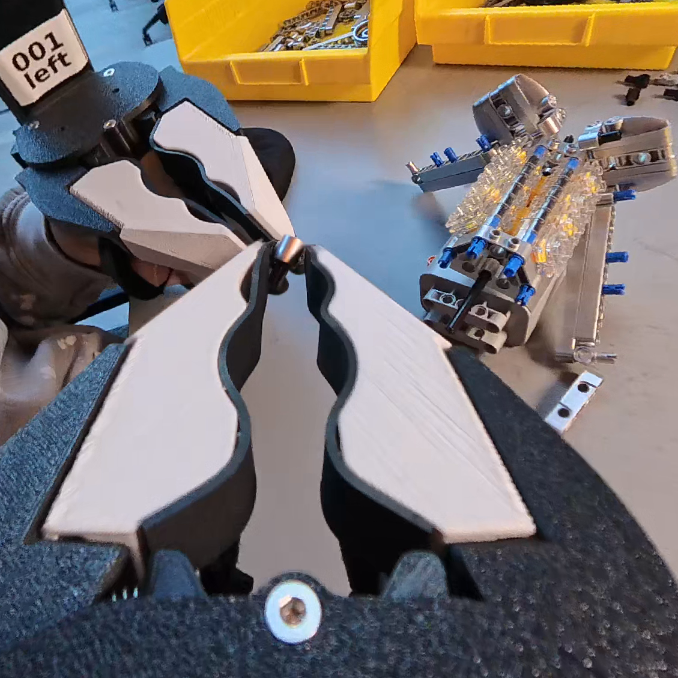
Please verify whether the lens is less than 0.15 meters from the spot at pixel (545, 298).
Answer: no
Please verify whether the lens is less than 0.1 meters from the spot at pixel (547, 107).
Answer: no
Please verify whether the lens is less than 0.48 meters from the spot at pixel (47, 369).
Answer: yes
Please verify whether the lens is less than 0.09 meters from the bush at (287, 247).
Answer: no
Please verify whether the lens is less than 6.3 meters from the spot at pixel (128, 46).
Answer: yes
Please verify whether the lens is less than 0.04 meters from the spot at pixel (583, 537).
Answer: no
